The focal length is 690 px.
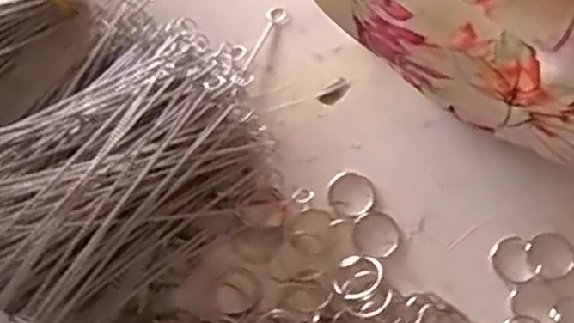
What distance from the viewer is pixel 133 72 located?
35.7 centimetres

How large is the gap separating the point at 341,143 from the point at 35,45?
170mm

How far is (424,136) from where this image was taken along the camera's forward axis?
36.6cm

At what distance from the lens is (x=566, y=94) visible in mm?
234

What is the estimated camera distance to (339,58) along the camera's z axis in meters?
0.388

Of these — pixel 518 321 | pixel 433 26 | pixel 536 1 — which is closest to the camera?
pixel 536 1

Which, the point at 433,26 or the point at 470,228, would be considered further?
the point at 470,228

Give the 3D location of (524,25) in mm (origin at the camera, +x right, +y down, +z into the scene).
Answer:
(74, -42, 211)

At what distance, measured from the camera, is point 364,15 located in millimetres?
267

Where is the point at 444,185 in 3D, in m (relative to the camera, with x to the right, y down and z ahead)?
(0.083, 0.012, 0.354)

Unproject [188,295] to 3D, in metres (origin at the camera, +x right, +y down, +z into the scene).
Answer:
(-0.048, 0.067, 0.343)

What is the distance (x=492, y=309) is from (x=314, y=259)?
91 millimetres

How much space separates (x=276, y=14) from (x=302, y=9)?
0.051 feet

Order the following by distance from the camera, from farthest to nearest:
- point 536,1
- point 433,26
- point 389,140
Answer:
1. point 389,140
2. point 433,26
3. point 536,1

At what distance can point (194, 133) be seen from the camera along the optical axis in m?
0.339

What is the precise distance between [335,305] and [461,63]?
134 mm

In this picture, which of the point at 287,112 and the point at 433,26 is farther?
the point at 287,112

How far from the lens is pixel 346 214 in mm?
352

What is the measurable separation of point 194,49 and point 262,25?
0.052 meters

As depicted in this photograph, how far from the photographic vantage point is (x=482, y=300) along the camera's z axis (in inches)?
13.00

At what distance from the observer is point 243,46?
1.293 feet

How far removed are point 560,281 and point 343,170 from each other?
12.3 centimetres

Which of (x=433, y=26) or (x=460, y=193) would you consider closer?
(x=433, y=26)
